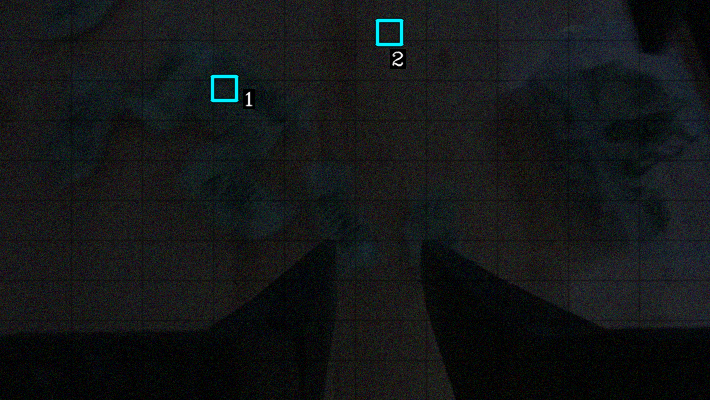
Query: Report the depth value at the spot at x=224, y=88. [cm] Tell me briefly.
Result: 17.0 cm from the camera.
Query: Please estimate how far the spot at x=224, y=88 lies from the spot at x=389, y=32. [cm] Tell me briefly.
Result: That's roughly 11.3 cm.
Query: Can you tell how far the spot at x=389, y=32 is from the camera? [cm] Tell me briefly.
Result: Depth: 22.5 cm.
